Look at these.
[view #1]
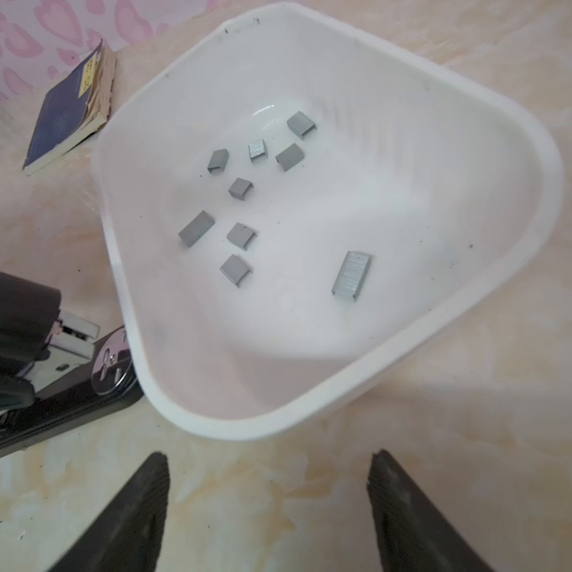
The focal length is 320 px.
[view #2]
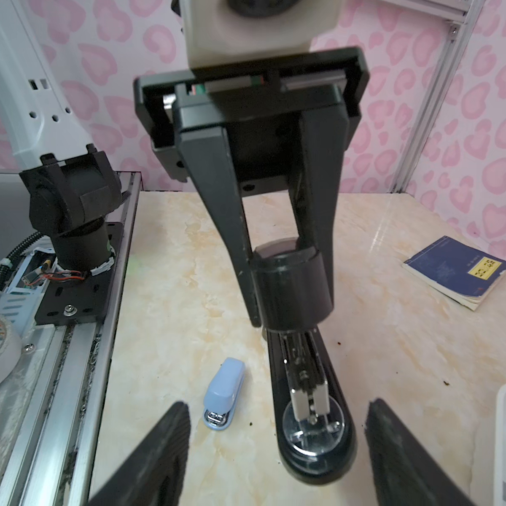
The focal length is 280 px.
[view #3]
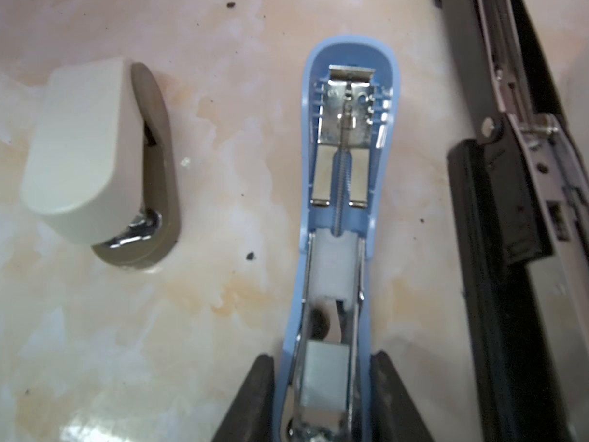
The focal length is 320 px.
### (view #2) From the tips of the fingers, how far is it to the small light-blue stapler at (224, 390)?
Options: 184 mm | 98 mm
184 mm

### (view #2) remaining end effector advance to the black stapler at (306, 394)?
16 mm

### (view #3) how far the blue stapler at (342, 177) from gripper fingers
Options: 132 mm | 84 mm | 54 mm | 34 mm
54 mm

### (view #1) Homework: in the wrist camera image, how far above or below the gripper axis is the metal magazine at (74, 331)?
15 mm up

